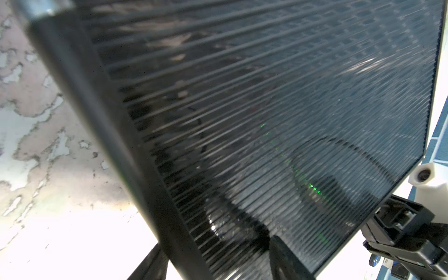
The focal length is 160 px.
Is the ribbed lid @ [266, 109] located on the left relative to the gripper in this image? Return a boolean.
false
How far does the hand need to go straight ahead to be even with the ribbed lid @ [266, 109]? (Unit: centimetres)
1.5
